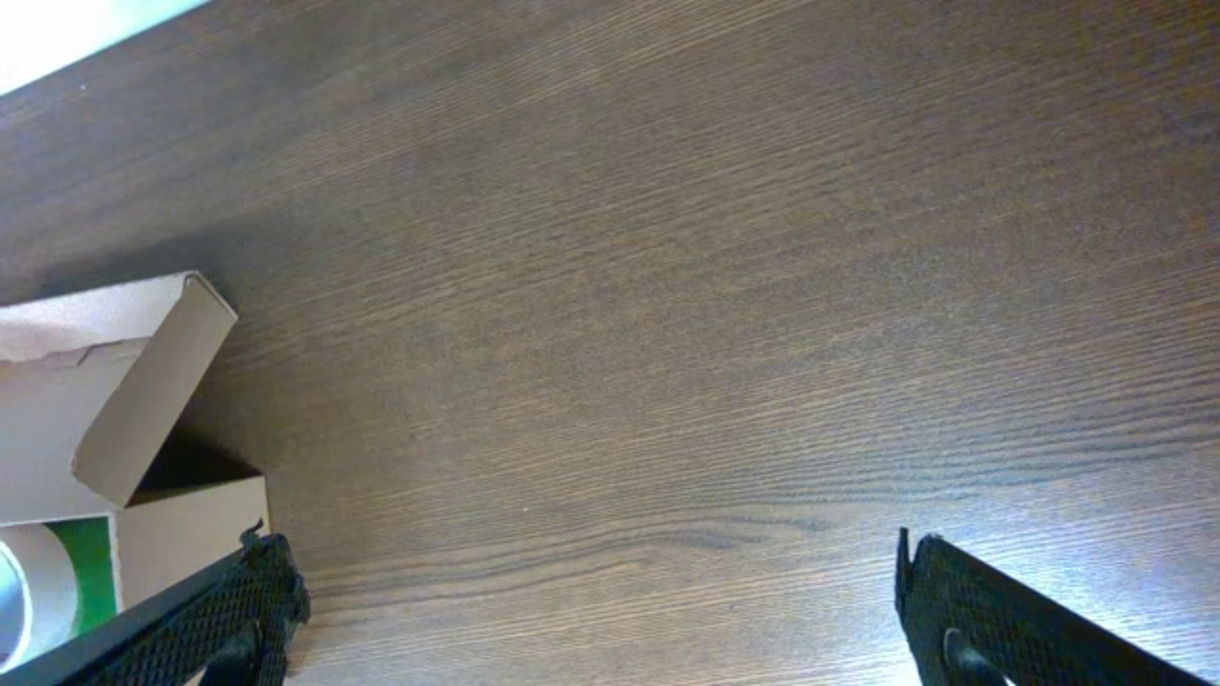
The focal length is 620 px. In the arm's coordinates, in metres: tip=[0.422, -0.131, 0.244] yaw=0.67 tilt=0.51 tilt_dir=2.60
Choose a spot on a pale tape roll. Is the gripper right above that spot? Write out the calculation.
Pale tape roll: pixel (35, 564)
Where the gripper would land: (694, 423)
Offset right in the image: about -0.364 m
Offset up in the image: about -0.082 m
Image right, in the arm's axes = (cos(yaw), sin(yaw)) = (cos(0.67), sin(0.67)) = (0.784, 0.621)
Image up, in the arm's axes = (-sin(yaw), cos(yaw)) = (-0.621, 0.784)
Move = offset right * image right + offset up * image up = -0.364 * (0.784, 0.621) + (-0.082) * (-0.621, 0.784) = (-0.234, -0.290) m
New position = tip + move = (0.422, -0.131) + (-0.234, -0.290) = (0.188, -0.421) m
Distance to move = sqrt((-0.234)^2 + (-0.290)^2) = 0.373 m
Lined up (within 0.02 m)? 0.373 >= 0.02, so no
